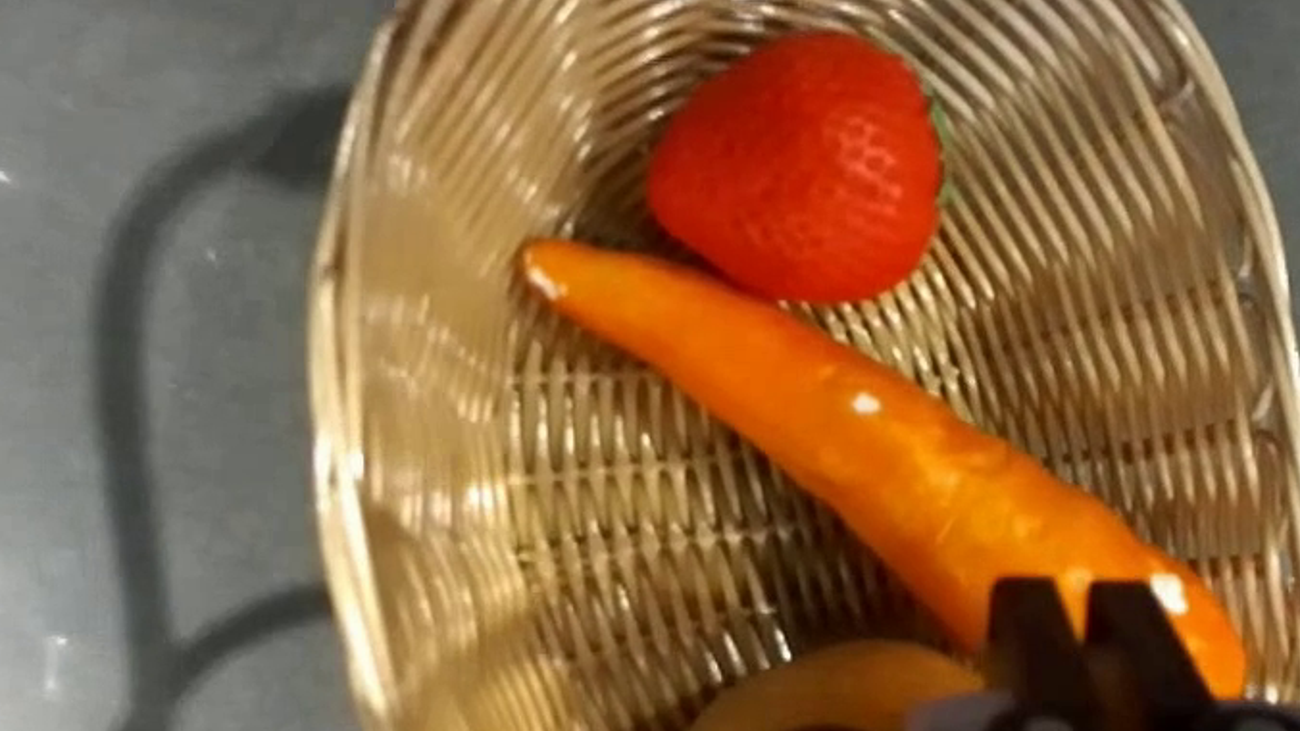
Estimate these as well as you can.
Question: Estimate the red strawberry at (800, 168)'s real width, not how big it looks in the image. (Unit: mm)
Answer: From the image, the width of the red strawberry at (800, 168) is estimated at 47 mm.

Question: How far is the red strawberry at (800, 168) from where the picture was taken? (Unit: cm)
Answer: The camera sees the red strawberry at (800, 168) at a depth of 21.8 cm.

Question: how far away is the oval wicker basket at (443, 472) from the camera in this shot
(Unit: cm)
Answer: From the viewpoint of this photo, the oval wicker basket at (443, 472) is 21.7 cm away.

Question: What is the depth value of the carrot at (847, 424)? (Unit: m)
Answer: The range from the camera to the carrot at (847, 424) is 0.232 m.

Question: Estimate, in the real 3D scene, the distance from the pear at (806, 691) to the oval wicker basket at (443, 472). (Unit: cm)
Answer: As the crow flies, the pear at (806, 691) to the oval wicker basket at (443, 472) is 6.6 cm.

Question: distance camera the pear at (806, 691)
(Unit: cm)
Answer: The depth of the pear at (806, 691) is 22.2 cm.

